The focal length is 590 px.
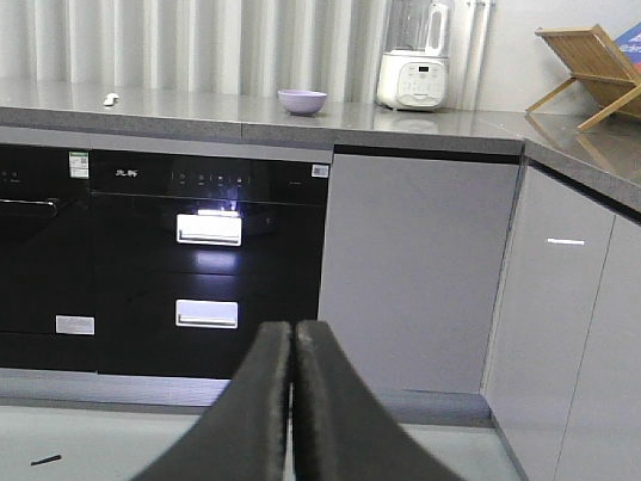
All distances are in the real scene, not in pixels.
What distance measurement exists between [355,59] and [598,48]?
0.750m

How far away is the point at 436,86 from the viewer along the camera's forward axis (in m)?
1.806

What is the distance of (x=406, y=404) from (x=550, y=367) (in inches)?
20.70

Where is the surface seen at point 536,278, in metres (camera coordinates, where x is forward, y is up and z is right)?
(1.367, -0.085, 0.485)

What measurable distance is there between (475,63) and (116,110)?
1.182 m

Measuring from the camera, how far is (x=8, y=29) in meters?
1.917

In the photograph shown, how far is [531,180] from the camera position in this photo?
4.613ft

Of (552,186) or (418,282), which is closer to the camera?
(552,186)

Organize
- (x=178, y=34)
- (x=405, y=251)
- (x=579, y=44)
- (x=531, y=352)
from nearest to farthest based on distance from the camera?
(x=531, y=352) < (x=405, y=251) < (x=579, y=44) < (x=178, y=34)

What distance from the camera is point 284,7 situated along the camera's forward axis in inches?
75.85

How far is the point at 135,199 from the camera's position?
57.41 inches

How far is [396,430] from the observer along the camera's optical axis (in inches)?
3.17

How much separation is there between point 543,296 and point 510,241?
0.227 meters

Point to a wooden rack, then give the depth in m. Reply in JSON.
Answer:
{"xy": [597, 66], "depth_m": 1.701}

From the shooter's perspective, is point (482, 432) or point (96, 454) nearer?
point (96, 454)

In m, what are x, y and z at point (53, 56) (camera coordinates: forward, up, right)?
(1.958, 0.622, -0.902)

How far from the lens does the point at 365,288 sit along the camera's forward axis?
61.90 inches

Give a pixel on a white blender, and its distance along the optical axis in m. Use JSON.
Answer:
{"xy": [415, 48], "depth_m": 1.853}

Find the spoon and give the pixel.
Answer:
(111, 98)

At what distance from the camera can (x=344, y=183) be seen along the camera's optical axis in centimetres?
146.7
